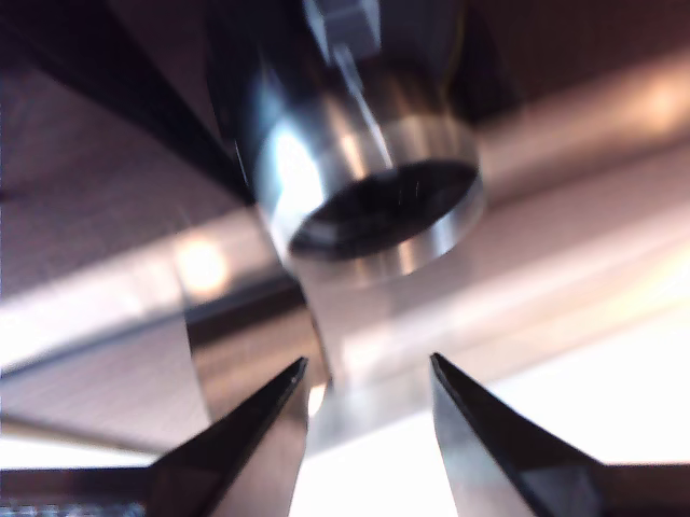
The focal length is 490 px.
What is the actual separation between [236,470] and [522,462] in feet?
0.151

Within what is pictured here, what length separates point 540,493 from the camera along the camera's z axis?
68 mm

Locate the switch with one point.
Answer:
(367, 183)

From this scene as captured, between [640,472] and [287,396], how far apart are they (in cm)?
6.9

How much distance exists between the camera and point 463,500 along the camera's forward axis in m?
0.104

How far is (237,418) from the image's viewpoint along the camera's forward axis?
96mm

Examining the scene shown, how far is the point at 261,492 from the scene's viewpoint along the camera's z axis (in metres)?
0.091

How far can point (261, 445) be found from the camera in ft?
0.294

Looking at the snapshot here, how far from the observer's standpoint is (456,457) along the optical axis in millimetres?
107

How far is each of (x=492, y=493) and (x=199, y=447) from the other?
52 millimetres

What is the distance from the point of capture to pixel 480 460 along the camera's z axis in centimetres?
9.1

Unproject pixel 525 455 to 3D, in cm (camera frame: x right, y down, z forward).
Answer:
(2.8, 3.1, 8.1)

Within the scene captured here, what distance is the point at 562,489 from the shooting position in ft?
0.204

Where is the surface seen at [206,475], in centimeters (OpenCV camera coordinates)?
(-2.2, 3.0, 7.1)

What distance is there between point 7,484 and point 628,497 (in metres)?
0.070
